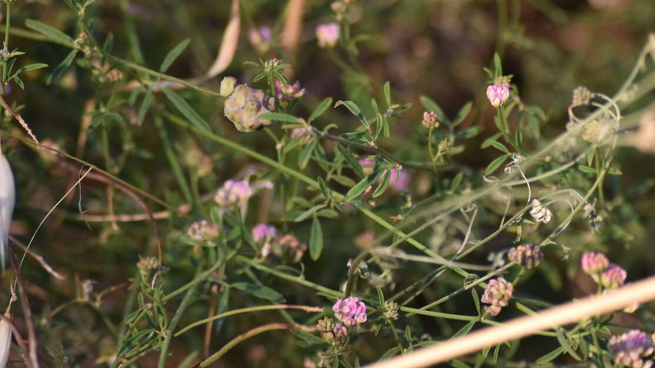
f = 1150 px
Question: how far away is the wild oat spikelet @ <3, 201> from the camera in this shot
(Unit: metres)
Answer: 0.184 m.

